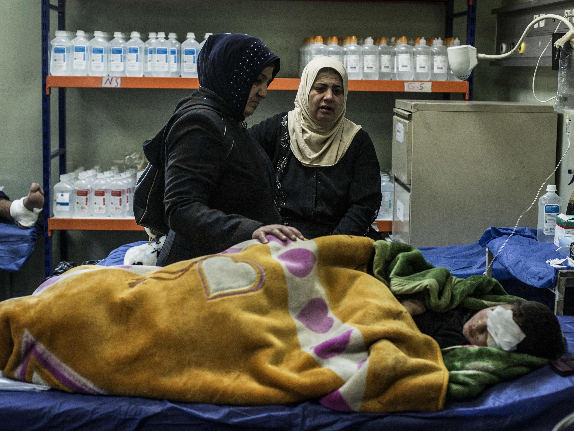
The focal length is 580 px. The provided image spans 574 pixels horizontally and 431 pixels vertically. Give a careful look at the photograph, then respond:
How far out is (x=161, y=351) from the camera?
4.54 ft

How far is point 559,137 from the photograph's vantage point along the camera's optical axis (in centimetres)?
289

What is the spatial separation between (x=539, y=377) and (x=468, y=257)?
131 cm

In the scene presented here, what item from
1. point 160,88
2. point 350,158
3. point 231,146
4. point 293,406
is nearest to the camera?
point 293,406

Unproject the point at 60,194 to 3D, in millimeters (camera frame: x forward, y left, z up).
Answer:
(3400, 1321, 121)

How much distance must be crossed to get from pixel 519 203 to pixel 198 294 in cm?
206

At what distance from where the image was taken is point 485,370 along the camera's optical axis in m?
1.48

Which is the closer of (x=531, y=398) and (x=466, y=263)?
(x=531, y=398)

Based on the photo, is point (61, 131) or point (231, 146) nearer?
point (231, 146)

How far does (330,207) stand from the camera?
100 inches

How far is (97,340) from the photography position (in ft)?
4.56

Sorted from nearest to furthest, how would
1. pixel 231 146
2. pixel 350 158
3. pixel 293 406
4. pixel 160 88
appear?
pixel 293 406
pixel 231 146
pixel 350 158
pixel 160 88

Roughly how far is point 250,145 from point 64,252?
8.47 ft

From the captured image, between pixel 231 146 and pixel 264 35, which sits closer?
pixel 231 146

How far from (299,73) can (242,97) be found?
2112mm

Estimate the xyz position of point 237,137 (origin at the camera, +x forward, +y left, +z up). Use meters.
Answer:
(1.72, 0.15, 0.23)

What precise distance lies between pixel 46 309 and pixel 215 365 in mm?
426

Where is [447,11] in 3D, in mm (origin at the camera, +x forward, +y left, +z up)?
(3738, -1031, 1309)

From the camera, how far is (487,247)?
2.53 meters

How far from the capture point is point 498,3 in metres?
3.77

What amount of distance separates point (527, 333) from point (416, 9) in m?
2.81

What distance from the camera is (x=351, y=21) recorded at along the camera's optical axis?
3.77m

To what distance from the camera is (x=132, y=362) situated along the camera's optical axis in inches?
54.2
